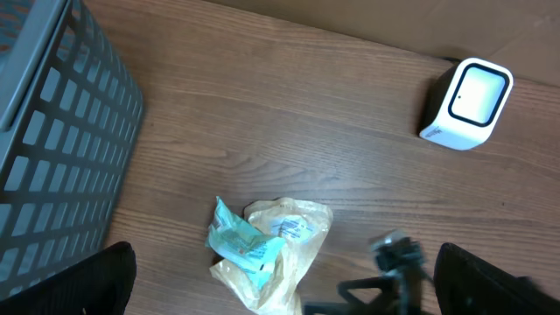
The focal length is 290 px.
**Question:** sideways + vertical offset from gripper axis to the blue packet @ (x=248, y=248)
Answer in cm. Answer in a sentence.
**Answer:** To center the blue packet @ (x=248, y=248) on the tool axis, the gripper moves 4.4 centimetres to the left and 19.8 centimetres down.

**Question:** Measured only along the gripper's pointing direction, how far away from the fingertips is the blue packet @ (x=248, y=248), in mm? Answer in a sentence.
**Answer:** Moving straight along its axis, the tool tip reaches the level of the blue packet @ (x=248, y=248) after 212 millimetres.

